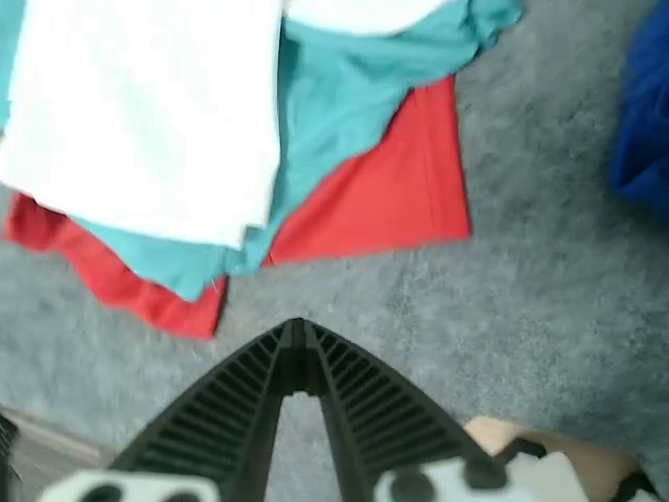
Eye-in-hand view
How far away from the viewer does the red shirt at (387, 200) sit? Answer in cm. 24.3 cm
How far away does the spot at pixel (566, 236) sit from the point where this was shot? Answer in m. 0.227 m
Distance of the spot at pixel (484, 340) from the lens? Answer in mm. 240 mm
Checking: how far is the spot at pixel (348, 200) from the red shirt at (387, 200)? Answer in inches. 0.8 in
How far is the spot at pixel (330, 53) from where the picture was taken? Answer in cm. 22.6 cm
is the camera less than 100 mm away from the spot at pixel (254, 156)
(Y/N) N
